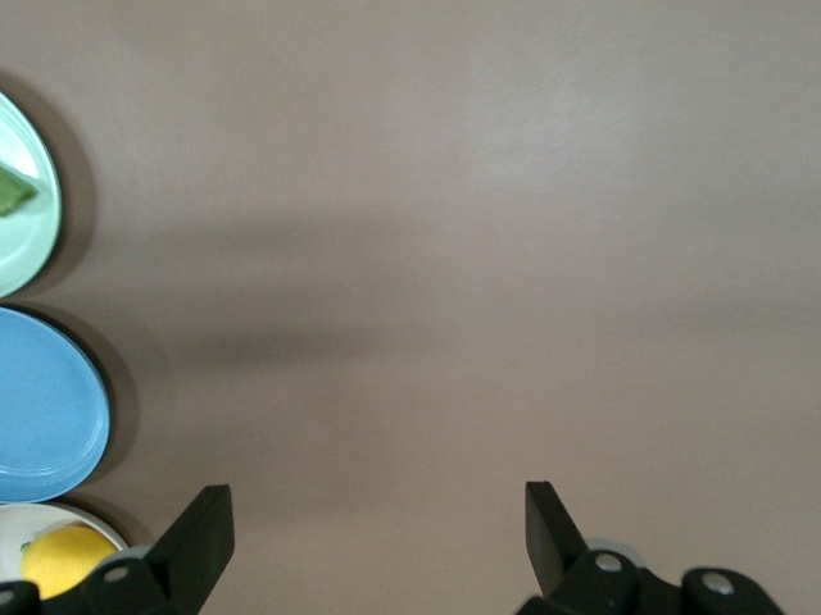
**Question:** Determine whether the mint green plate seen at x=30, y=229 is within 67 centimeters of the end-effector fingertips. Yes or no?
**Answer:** Yes

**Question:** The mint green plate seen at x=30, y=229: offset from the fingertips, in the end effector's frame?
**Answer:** 32.5 centimeters left, then 9.8 centimeters up, then 28.7 centimeters forward

